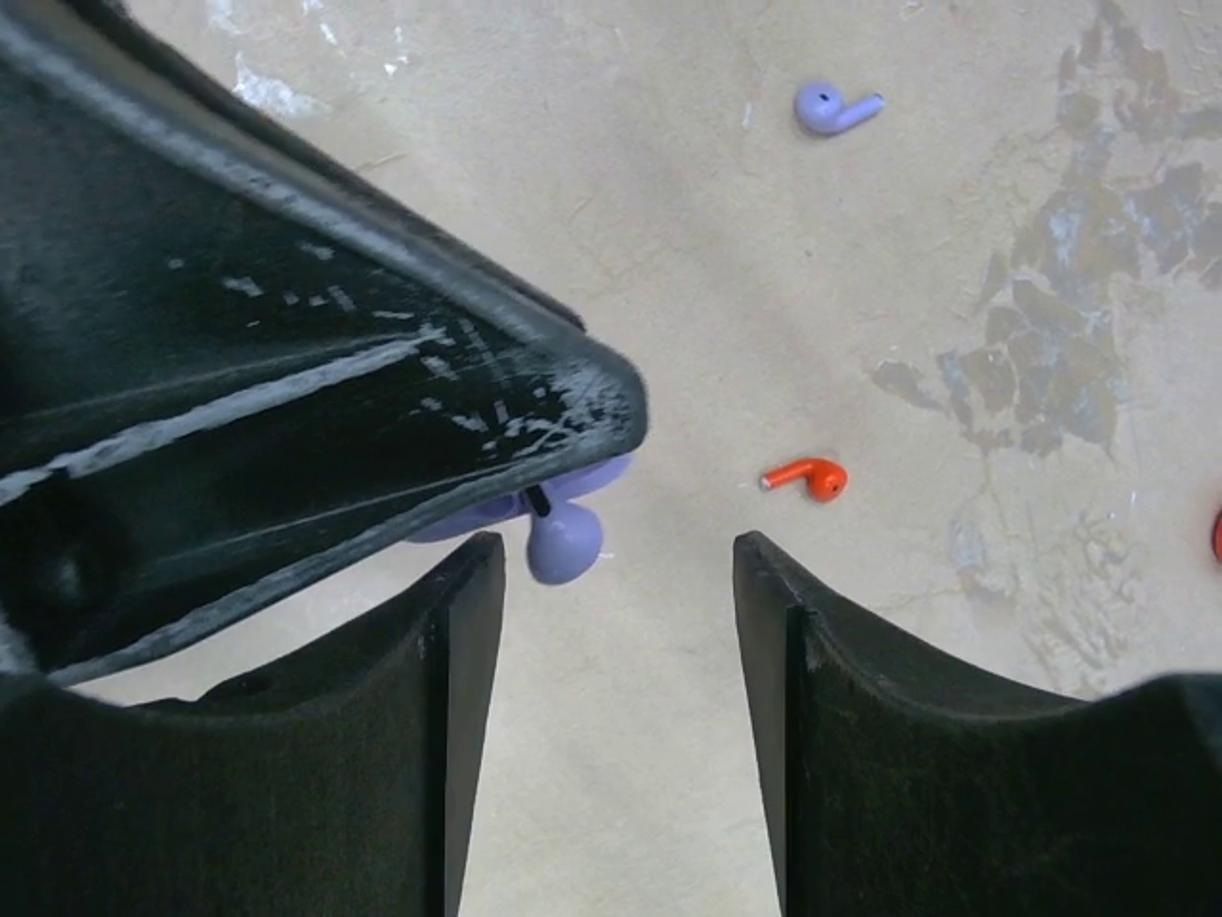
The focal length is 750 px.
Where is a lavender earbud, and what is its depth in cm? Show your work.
Location: (821, 106)
Edge pixels: (794, 102), (867, 118)
Apparent span = sqrt((867 - 794)^2 + (118 - 102)^2) = 75 px
Actual span ≈ 2.8 cm
Depth = focal length * actual span / apparent span = 750 * 2.8 / 75 = 28.0 cm
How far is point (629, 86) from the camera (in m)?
0.26
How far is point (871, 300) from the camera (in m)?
0.29
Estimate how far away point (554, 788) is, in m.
0.30
